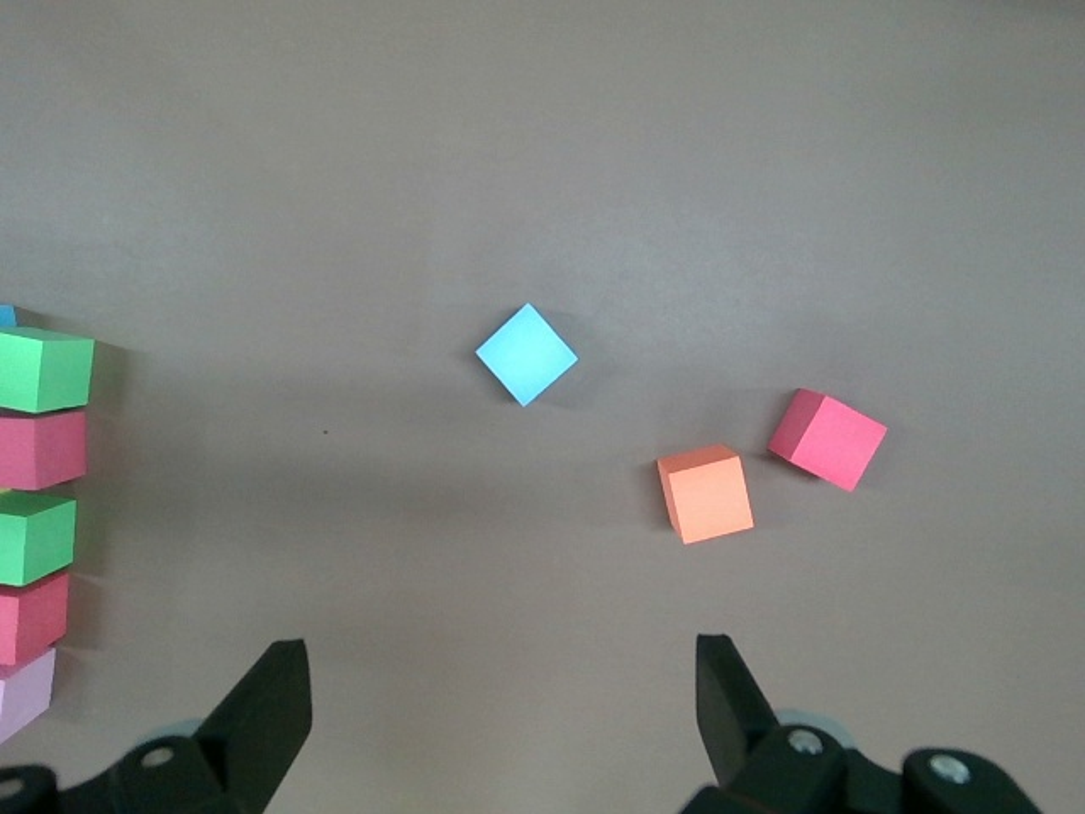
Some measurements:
the blue cube @ (x=526, y=355) est. width	6 cm
the pink cube @ (x=823, y=436) width (real)	8 cm
camera depth of the green block @ (x=43, y=363)	52 cm
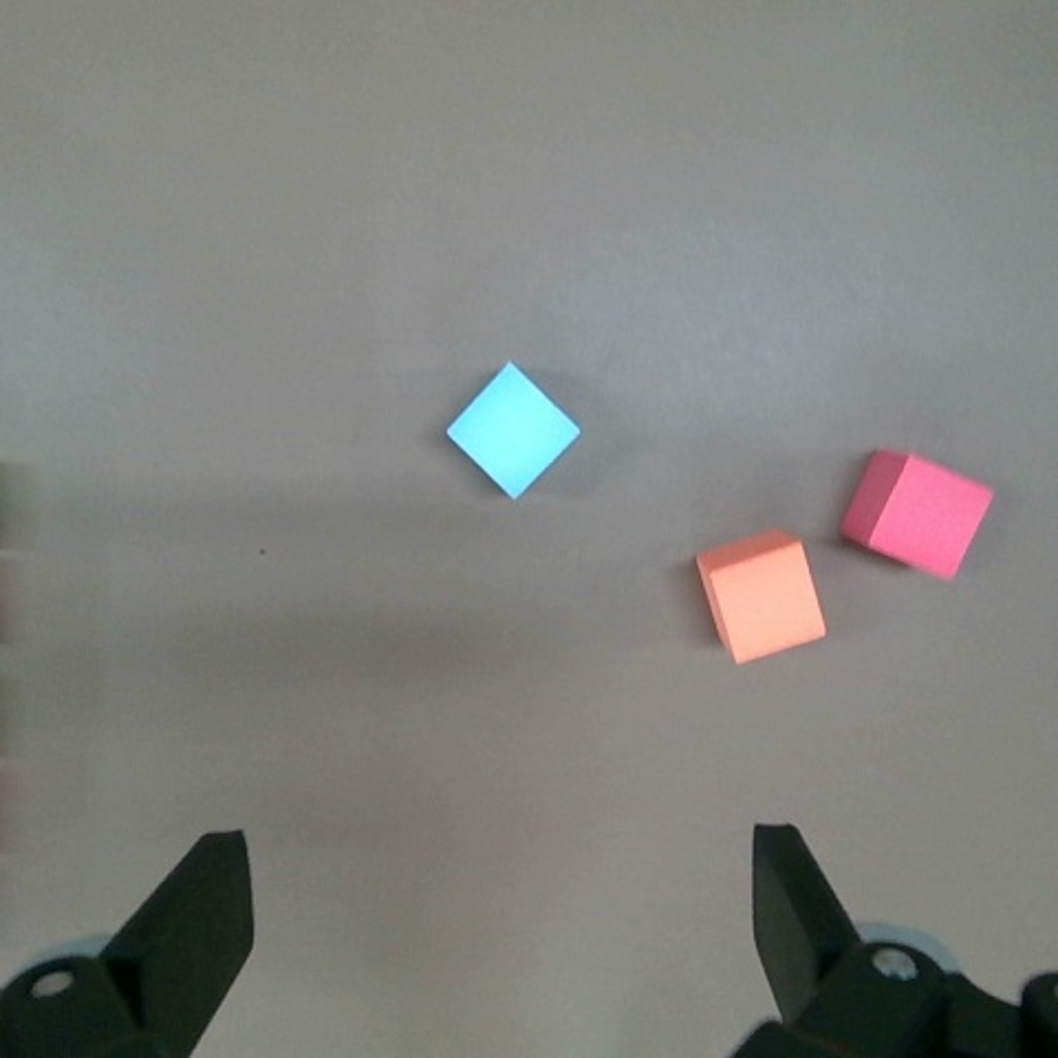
camera depth of the blue cube @ (x=512, y=428)	52 cm
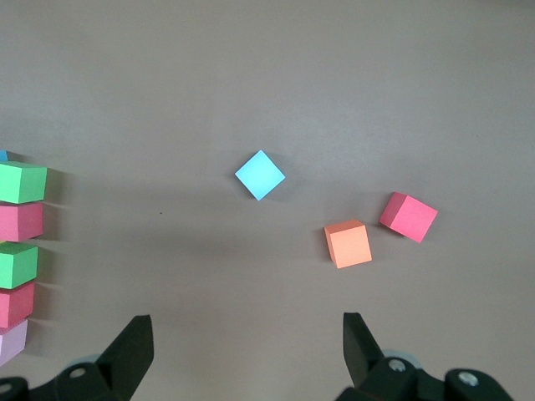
camera depth of the pink cube @ (x=405, y=215)	54 cm
